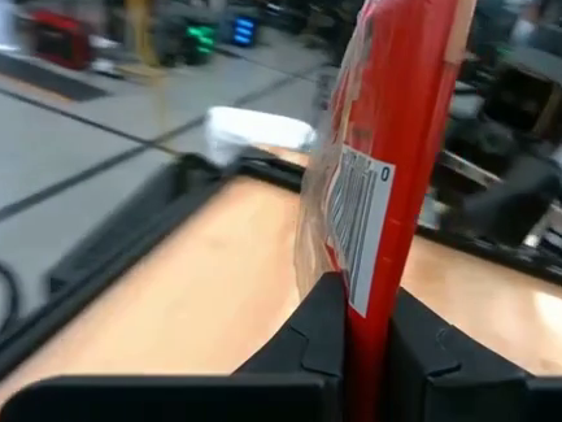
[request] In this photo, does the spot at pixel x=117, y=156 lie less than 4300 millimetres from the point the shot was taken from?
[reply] yes
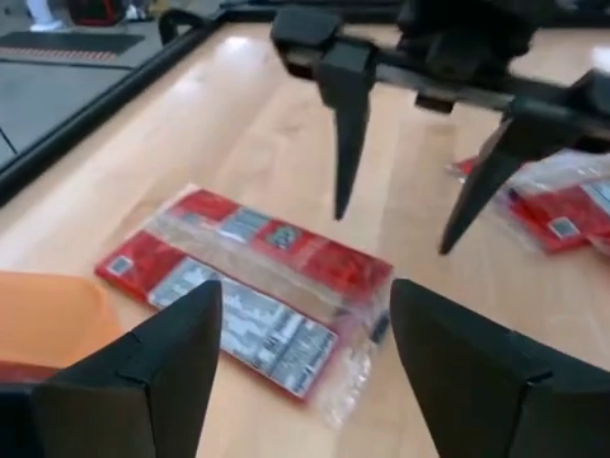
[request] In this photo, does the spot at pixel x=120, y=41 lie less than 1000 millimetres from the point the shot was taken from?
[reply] no
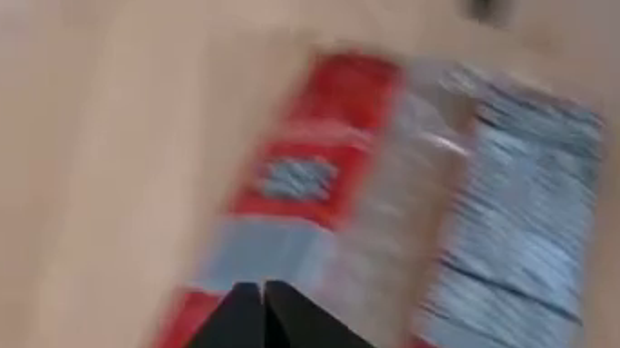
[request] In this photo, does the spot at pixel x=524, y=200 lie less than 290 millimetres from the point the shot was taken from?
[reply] yes
